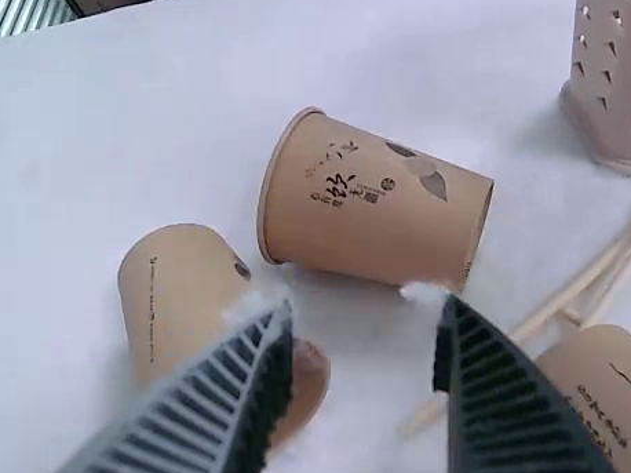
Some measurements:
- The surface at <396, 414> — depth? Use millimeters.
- 255 millimeters.
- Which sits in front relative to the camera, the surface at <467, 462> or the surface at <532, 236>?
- The surface at <467, 462>.
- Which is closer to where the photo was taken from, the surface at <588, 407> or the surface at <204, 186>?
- The surface at <588, 407>.
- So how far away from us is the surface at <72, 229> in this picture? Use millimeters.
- 359 millimeters.
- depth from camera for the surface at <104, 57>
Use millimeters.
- 451 millimeters.
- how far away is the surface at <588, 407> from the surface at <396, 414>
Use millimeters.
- 86 millimeters.
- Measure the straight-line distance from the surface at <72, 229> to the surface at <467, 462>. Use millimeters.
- 315 millimeters.
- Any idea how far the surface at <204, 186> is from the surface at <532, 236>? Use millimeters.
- 179 millimeters.
